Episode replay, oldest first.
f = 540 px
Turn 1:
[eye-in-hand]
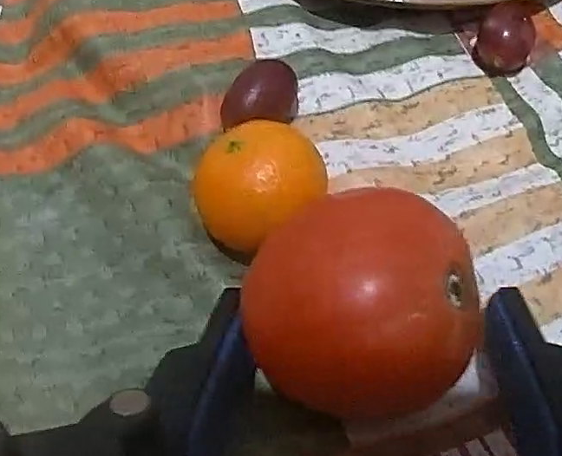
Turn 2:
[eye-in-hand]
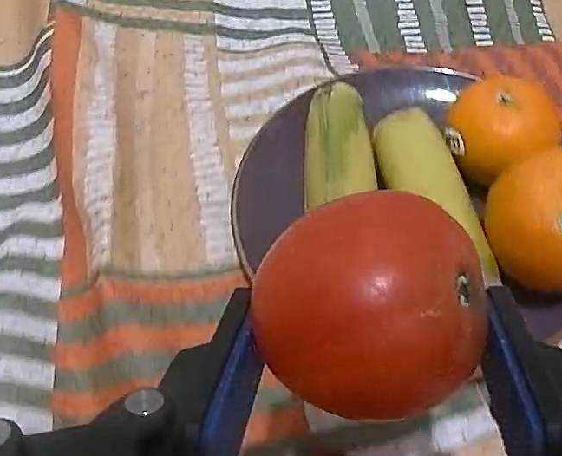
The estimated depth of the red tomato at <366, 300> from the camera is 0.088 m.
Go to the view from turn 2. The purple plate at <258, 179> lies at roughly 0.271 m from the camera.
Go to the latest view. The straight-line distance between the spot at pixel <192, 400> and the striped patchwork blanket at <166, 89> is 0.275 m.
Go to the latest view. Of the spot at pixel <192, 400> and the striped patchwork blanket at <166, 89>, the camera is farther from the striped patchwork blanket at <166, 89>.
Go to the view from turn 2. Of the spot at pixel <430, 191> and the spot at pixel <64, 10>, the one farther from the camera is the spot at pixel <64, 10>.
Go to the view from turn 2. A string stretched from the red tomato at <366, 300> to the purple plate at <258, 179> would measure 0.188 m.
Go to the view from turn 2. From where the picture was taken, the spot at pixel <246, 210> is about 0.260 m away.
